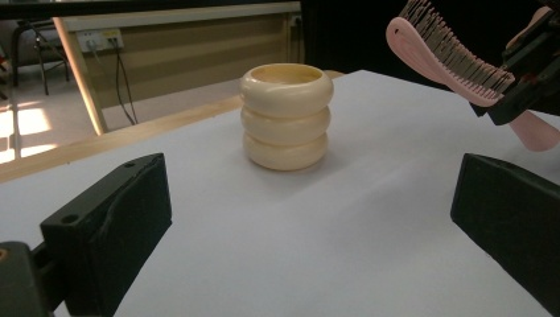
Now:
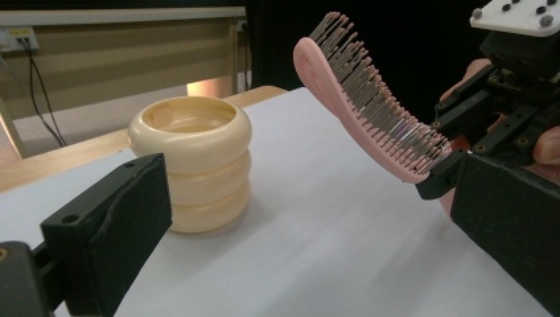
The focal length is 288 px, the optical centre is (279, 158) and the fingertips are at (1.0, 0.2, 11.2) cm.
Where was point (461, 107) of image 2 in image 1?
[525, 49]
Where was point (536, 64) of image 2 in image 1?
out of view
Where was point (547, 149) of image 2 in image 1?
out of view
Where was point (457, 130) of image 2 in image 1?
[523, 69]
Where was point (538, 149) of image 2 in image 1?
out of view
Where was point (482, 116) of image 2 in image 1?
[545, 54]
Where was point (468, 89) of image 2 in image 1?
[531, 34]
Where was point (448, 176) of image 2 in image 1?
[516, 102]
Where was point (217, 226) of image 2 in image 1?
[301, 166]
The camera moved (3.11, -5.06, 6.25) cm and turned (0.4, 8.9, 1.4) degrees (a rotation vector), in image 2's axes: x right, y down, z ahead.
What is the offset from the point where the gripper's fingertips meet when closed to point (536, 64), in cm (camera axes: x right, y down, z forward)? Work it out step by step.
Match in image 1: out of view, so can't triangulate
Depth by eye ≈ 17.8 cm
Right of the camera ≈ 16.1 cm
Down from the camera ≈ -5.9 cm
From the fingertips = (right, down, depth) - fingertips = (16.1, -5.9, 17.8) - (1.0, 0.2, 11.2) = (15.1, -6.1, 6.6) cm
Would closing now pinch that exact spot? no
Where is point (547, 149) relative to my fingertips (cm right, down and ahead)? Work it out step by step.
Match in image 1: out of view, so can't triangulate
Depth by eye ≈ 17.9 cm
Right of the camera ≈ 16.8 cm
Down from the camera ≈ -0.5 cm
From the fingertips = (right, down, depth) - fingertips = (16.8, -0.5, 17.9) - (1.0, 0.2, 11.2) = (15.8, -0.7, 6.7) cm
Would closing now pinch that exact spot? no
